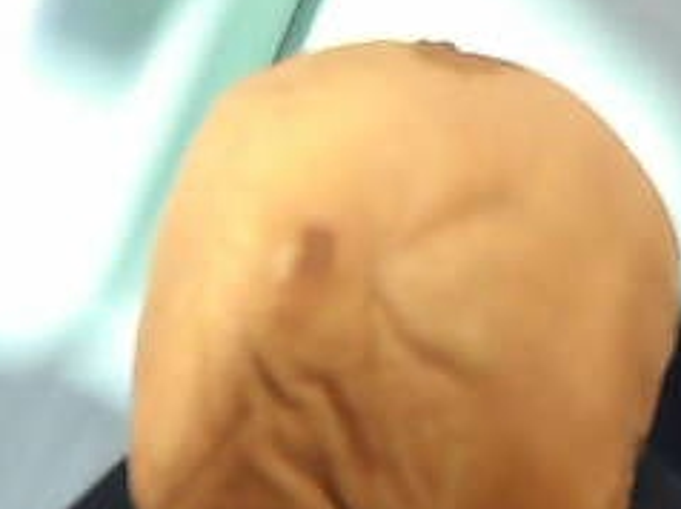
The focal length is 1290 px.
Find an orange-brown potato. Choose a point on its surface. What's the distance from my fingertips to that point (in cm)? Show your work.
Where the fingertips would meet: pixel (374, 473), depth: about 12.3 cm
Orange-brown potato: pixel (413, 304), depth: about 9.3 cm
Forward = object depth - fingertip depth = 9.3 - 12.3 = -3.0 cm
Right of the fingertips: about 0.3 cm
Down from the fingertips: about -1.9 cm
Distance = sqrt(forward^2 + right^2 + down^2) = sqrt((-3.0)^2 + 0.3^2 + (-1.9)^2) = 3.6 cm
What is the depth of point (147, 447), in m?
0.101
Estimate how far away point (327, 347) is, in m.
0.095
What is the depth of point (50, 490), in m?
0.333
